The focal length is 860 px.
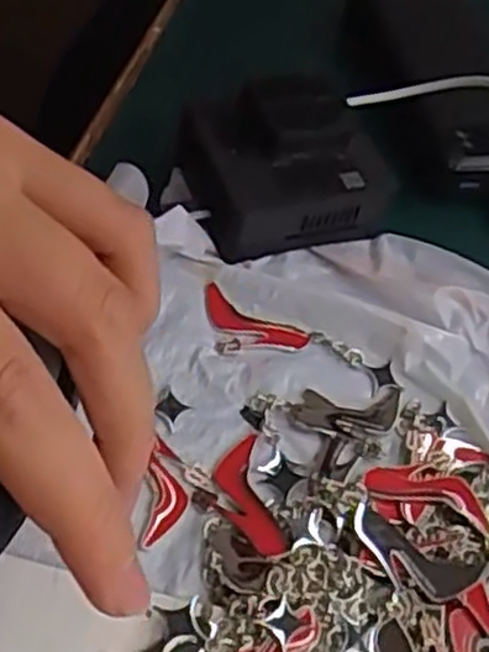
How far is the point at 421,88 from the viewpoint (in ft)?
1.272

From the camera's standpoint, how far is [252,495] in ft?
0.977

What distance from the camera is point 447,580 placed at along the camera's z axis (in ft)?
0.934

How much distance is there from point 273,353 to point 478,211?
0.133 meters

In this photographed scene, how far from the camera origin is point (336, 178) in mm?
360

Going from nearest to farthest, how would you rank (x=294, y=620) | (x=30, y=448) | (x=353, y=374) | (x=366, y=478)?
(x=30, y=448), (x=294, y=620), (x=366, y=478), (x=353, y=374)

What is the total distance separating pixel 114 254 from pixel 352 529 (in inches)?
6.17

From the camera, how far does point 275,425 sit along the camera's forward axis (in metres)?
0.318

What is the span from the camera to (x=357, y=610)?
27.6 centimetres

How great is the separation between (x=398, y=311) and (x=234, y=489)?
0.101 meters

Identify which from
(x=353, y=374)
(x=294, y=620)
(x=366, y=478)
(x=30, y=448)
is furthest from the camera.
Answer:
(x=353, y=374)

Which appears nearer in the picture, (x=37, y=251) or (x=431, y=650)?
(x=37, y=251)

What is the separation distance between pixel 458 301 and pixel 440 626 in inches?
5.27

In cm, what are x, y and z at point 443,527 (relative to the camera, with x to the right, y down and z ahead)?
(6.9, 6.9, 29.9)

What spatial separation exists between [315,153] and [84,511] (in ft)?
0.793

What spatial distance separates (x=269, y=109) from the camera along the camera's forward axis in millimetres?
348

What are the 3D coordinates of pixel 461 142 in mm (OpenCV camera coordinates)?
(103, -87, 401)

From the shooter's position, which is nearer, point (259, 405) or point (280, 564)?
point (280, 564)

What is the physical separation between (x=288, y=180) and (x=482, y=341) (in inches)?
4.05

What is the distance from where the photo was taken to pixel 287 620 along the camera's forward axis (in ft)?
0.870

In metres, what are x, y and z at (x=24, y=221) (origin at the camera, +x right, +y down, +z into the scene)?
(-0.042, -0.020, 0.163)

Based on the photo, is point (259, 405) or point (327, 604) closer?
point (327, 604)

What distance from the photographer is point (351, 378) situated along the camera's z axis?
33.6cm
